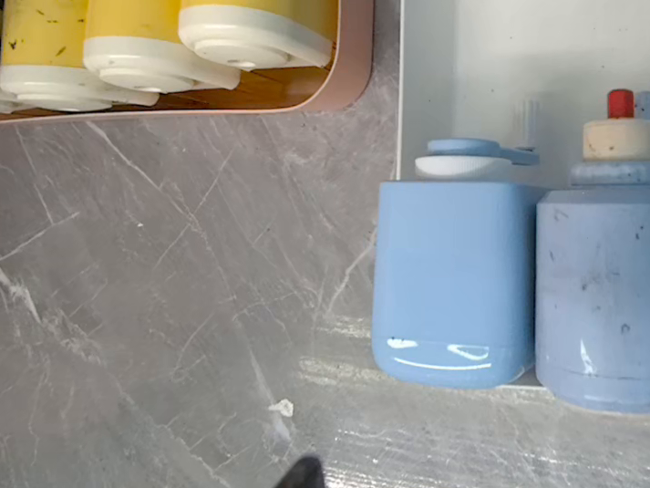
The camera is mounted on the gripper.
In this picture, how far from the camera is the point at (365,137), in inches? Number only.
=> 12.3
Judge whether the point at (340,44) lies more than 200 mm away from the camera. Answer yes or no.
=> yes
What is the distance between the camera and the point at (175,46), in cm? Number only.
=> 27.3
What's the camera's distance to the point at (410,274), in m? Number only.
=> 0.209
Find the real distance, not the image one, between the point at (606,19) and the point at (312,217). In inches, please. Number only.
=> 6.8
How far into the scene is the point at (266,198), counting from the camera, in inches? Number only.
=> 13.6
